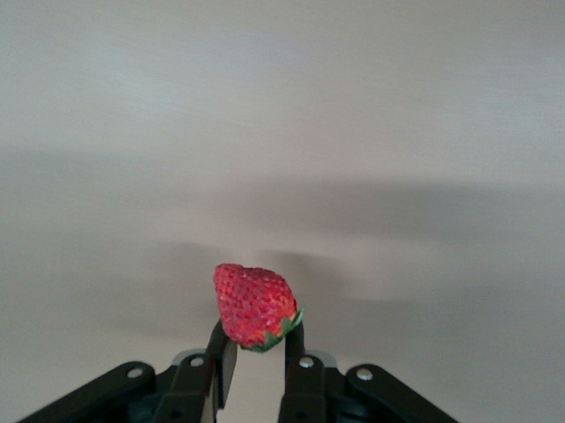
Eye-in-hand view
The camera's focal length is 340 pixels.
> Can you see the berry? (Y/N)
Y
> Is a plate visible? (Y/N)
N
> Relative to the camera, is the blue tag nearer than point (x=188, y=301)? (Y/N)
The camera can't see the blue tag from here.
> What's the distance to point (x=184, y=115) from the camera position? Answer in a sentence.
The camera sees point (x=184, y=115) at a depth of 17.9cm.
